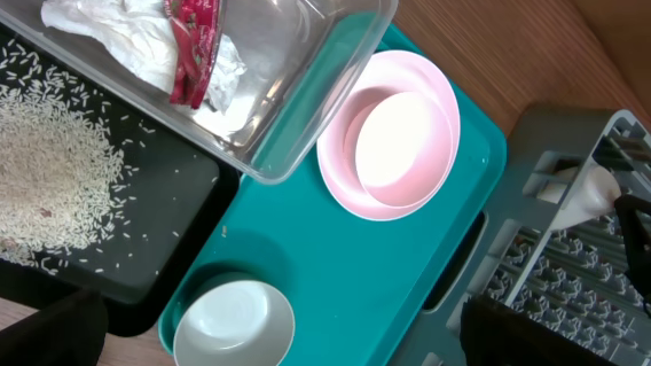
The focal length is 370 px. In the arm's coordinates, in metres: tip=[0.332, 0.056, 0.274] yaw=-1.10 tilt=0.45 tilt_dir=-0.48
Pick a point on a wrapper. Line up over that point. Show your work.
Wrapper: pixel (190, 26)
Where the gripper would land: (176, 154)
Gap right in the image ≈ 0.009 m
Gap up in the image ≈ 0.106 m
Image right, in the arm's axes = (cos(yaw), sin(yaw)) = (cos(-1.10), sin(-1.10)) = (0.454, -0.891)
Image up, in the arm's axes = (-sin(yaw), cos(yaw)) = (0.891, 0.454)
Move = gap right × image right + gap up × image up = 0.009 × (0.454, -0.891) + 0.106 × (0.891, 0.454) = (0.099, 0.040) m
New position = tip + move = (0.332, 0.056) + (0.099, 0.040) = (0.431, 0.096) m
Distance to move = √(0.099² + 0.040²) = 0.107 m
Lined up already (within 0.02 m)? 0.107 ≥ 0.02, so no
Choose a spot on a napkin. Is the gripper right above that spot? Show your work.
Napkin: pixel (112, 21)
Where the gripper would land: (176, 154)
Gap right in the image ≈ -0.046 m
Gap up in the image ≈ 0.109 m
Image right, in the arm's axes = (cos(yaw), sin(yaw)) = (cos(-1.10), sin(-1.10)) = (0.454, -0.891)
Image up, in the arm's axes = (-sin(yaw), cos(yaw)) = (0.891, 0.454)
Move = gap right × image right + gap up × image up = -0.046 × (0.454, -0.891) + 0.109 × (0.891, 0.454) = (0.076, 0.090) m
New position = tip + move = (0.332, 0.056) + (0.076, 0.090) = (0.408, 0.146) m
Distance to move = √(0.076² + 0.090²) = 0.118 m
Lined up (within 0.02 m)? 0.118 ≥ 0.02, so no
